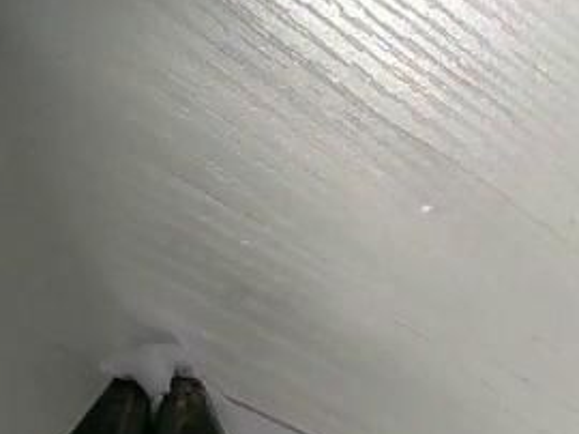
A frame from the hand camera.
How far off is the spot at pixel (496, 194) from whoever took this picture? 0.147 metres
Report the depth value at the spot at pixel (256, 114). 0.134 metres
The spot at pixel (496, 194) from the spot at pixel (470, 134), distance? 0.012 metres
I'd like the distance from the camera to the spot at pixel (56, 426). 0.145 metres
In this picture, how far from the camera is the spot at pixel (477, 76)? 0.139 metres
